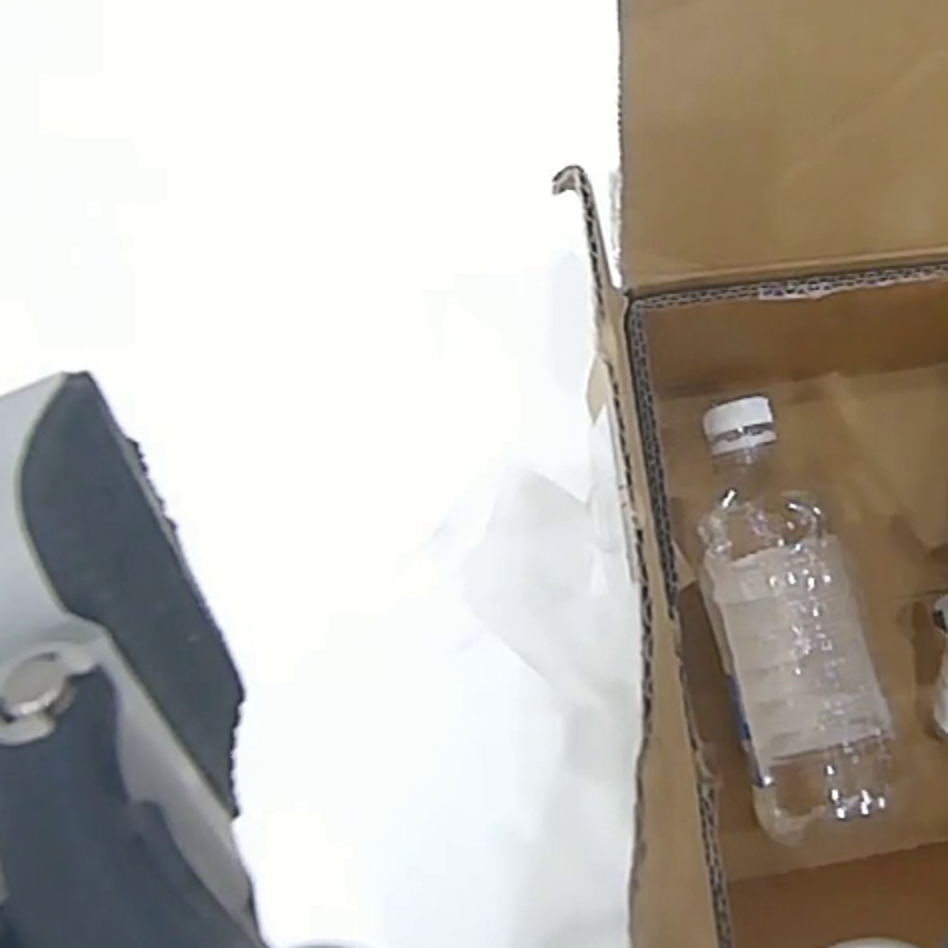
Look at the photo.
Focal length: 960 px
Question: which way does the bottle at [775, 573] move in the image to get to the cardboard box at [927, 105], up or down?
Answer: up

Question: What is the depth of the cardboard box at [927, 105] relative to the bottle at [775, 573], as seen from the camera: farther or closer?
Answer: closer

Question: Is the cardboard box at [927, 105] positioned on the right or on the left of the bottle at [775, 573], as seen in the image?
Answer: right

